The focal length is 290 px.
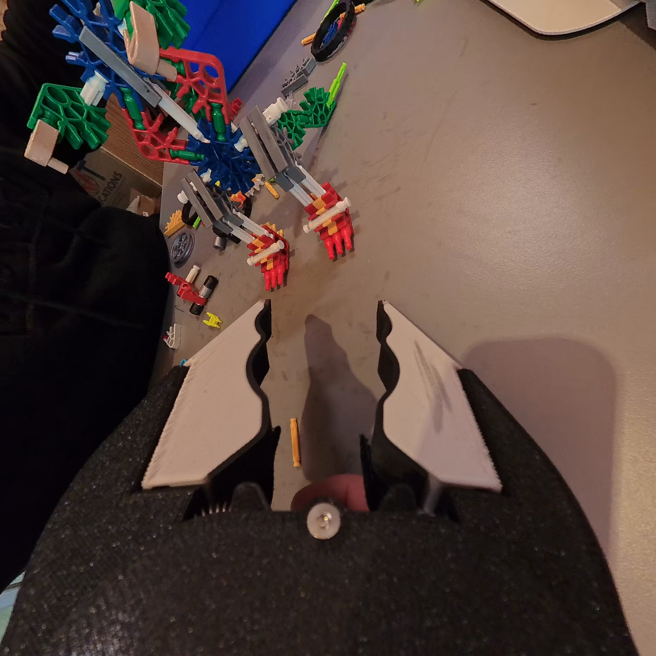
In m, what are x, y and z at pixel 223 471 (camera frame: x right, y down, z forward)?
(-0.023, 0.031, 0.062)

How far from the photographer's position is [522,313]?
118 mm

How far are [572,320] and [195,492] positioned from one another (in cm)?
13.2

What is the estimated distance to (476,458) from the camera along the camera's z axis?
0.07 meters

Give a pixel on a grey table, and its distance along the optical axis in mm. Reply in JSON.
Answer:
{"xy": [486, 213], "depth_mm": 138}

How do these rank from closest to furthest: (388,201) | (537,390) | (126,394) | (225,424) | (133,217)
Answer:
1. (225,424)
2. (537,390)
3. (388,201)
4. (126,394)
5. (133,217)

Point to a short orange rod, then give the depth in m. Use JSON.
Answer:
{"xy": [295, 442], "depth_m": 0.161}

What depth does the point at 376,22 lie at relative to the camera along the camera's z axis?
0.23 meters

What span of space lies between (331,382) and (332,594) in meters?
0.12

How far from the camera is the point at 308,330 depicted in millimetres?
184

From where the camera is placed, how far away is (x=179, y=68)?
125 mm

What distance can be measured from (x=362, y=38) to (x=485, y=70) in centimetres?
12.8

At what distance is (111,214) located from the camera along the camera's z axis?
31.7cm

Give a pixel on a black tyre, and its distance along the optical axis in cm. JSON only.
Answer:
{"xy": [334, 33], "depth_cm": 24.8}

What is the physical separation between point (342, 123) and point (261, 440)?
234 millimetres

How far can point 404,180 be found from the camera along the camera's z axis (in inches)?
6.74

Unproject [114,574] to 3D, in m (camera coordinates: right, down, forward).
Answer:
(-0.034, 0.040, 0.045)

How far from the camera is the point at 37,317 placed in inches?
8.65

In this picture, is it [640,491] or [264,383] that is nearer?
[640,491]

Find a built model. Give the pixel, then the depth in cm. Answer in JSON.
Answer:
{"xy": [212, 146], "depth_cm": 15.0}

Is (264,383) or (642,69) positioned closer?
(642,69)
